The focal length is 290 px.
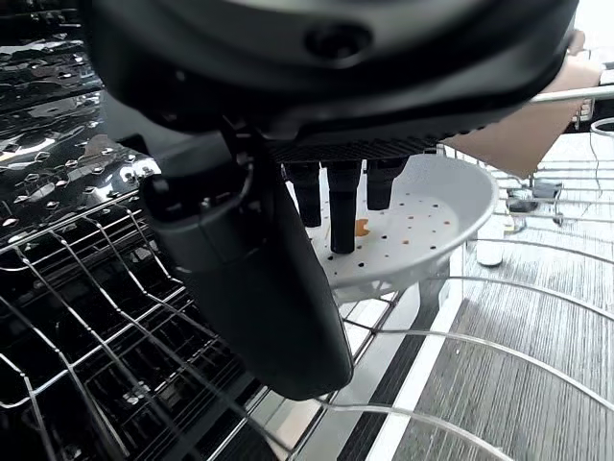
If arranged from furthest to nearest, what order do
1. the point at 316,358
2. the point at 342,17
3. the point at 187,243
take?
1. the point at 316,358
2. the point at 187,243
3. the point at 342,17

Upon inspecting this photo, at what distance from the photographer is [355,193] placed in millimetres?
148

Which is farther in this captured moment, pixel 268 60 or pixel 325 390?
pixel 325 390

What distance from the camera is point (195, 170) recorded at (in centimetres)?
6.2

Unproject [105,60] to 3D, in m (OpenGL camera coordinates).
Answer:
(-0.032, 0.029, -0.046)

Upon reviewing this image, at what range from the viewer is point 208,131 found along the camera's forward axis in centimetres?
5.8

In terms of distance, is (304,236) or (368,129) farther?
(304,236)

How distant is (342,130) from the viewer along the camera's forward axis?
0.060 metres

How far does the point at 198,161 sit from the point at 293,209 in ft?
0.087

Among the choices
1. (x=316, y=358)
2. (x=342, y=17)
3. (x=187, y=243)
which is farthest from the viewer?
(x=316, y=358)

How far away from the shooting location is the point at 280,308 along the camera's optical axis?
0.079 meters

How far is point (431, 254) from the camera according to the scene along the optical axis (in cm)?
13.8

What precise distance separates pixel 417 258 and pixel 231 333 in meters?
0.094

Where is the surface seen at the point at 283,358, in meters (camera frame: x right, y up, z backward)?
(-0.006, -0.036, -0.089)

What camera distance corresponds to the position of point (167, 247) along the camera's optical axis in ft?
0.220

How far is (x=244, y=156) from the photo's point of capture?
0.063 m

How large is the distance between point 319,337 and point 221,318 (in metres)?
0.031

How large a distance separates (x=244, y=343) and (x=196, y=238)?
0.037 metres

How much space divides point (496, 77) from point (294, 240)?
5.3cm

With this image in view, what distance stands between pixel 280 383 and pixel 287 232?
0.180ft

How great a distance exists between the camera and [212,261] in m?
0.068

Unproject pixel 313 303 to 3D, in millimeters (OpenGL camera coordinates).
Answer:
(3, -18, -84)
